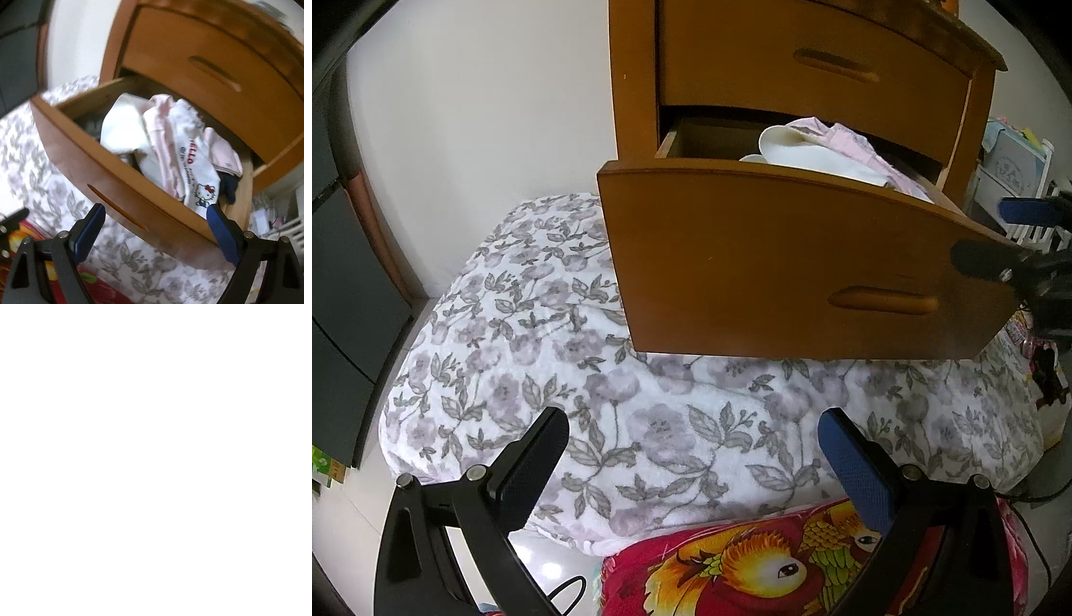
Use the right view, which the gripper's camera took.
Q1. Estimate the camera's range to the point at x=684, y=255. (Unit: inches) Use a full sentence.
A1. The point at x=684, y=255 is at a depth of 6.3 in.

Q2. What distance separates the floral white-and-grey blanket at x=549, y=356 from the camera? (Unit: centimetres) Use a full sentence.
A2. From the viewpoint of this photo, the floral white-and-grey blanket at x=549, y=356 is 36.4 cm away.

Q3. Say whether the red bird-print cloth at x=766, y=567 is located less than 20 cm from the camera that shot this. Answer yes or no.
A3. Yes

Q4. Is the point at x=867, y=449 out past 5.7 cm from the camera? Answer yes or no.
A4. Yes

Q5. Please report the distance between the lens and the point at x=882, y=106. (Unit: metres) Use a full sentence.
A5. Seen from the camera, the point at x=882, y=106 lies at a depth of 0.224 m.

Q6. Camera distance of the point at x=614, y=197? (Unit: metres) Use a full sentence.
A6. In camera coordinates, the point at x=614, y=197 has a depth of 0.135 m.

